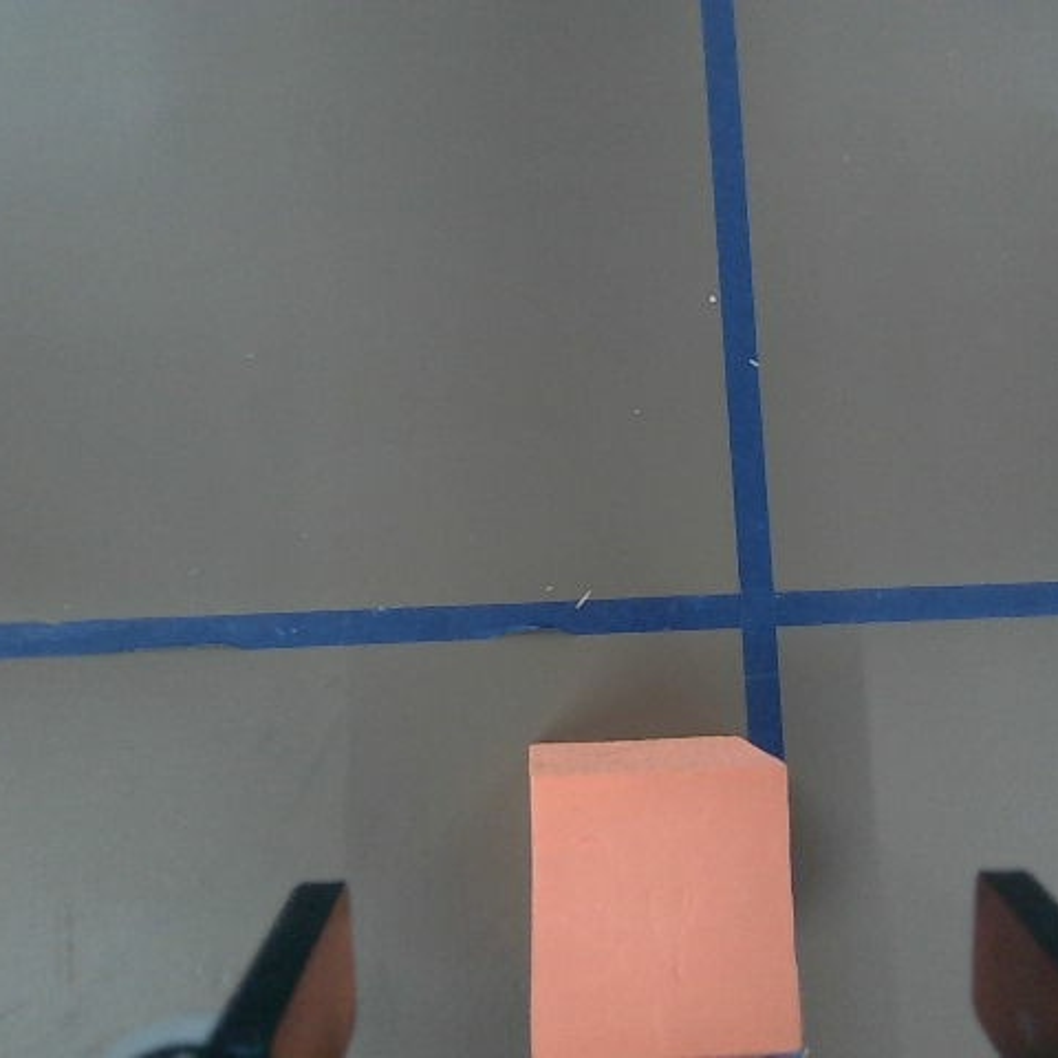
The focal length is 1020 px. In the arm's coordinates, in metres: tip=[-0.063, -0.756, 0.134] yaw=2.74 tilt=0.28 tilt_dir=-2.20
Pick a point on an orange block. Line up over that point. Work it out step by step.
Orange block: at (660, 836)
Going straight down, the gripper lands at: (619, 846)
Offset right in the picture ≈ 0.009 m
Offset up in the picture ≈ 0.002 m
Picture right, in the arm's axes = (cos(yaw), sin(yaw)) = (cos(2.74), sin(2.74)) = (-0.920, 0.391)
Picture up, in the arm's axes = (-sin(yaw), cos(yaw)) = (-0.391, -0.920)
Move = offset right · picture right + offset up · picture up = 0.009 · (-0.920, 0.391) + 0.002 · (-0.391, -0.920) = (-0.009, 0.002) m
Target = tip + move = (-0.063, -0.756) + (-0.009, 0.002) = (-0.072, -0.754) m
Length of the move = √((-0.009)² + 0.002²) = 0.009 m
Already lined up (within 0.02 m)? 0.009 < 0.02, so yes
